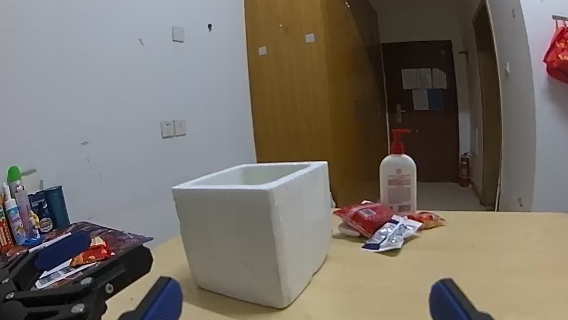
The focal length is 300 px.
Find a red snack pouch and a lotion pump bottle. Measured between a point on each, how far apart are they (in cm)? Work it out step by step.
Red snack pouch: at (365, 217), depth ≈ 55.2 cm
Lotion pump bottle: at (397, 169), depth ≈ 61.1 cm
Offset across the image ≈ 12.7 cm
Depth offset = 61.1 − 55.2 = 5.9 cm
Distance = √(offset across the image² + depth offset²) = √(12.7² + 5.9²) = 14.0 cm
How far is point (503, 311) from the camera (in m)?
0.29
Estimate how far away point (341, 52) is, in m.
2.08
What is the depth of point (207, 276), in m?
0.41
